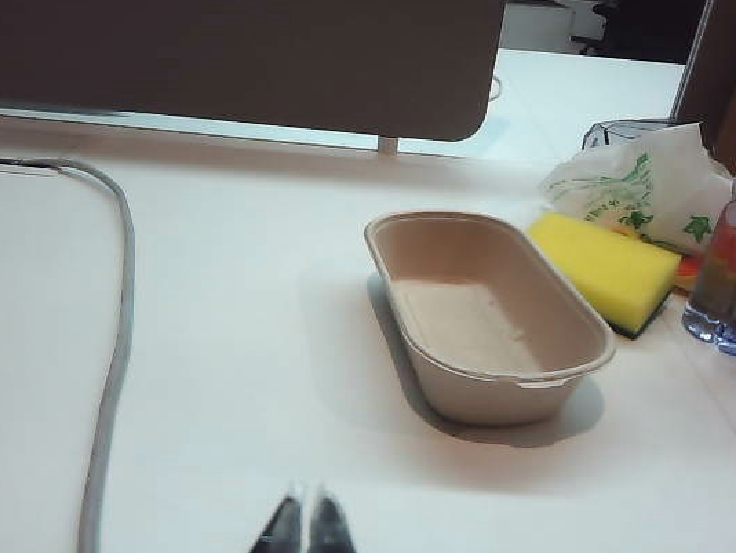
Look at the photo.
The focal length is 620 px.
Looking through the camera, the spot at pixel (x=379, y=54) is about 627mm away.
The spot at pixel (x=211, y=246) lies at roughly 483mm from the camera.
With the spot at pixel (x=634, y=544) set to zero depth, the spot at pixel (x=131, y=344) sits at 93mm.
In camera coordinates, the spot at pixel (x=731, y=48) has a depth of 605mm.
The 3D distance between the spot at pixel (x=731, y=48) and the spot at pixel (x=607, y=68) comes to 636mm.
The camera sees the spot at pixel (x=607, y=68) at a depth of 1204mm.
